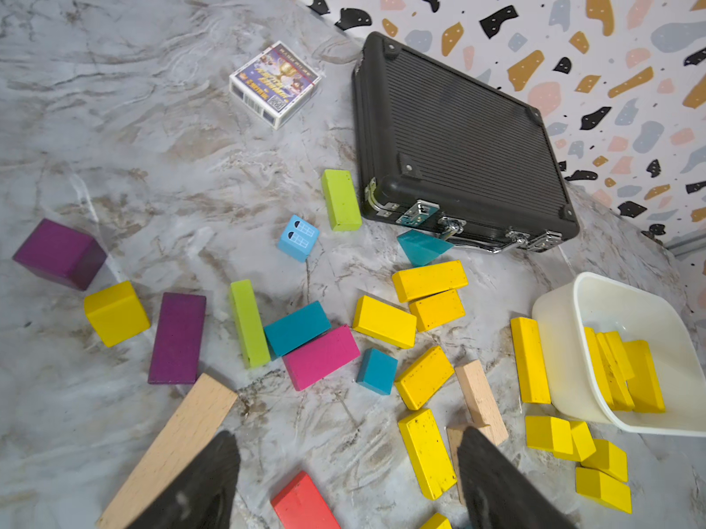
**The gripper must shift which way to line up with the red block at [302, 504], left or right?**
left

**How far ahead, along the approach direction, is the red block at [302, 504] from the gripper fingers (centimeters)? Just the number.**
5.4

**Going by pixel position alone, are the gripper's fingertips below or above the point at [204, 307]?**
Below

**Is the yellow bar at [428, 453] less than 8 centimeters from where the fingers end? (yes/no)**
No

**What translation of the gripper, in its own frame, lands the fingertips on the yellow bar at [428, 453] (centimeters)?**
right: 6.8, then down: 15.5, then forward: 10.0

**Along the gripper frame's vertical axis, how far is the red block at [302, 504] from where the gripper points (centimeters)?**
down: 13.7

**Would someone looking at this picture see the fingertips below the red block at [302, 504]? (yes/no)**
No

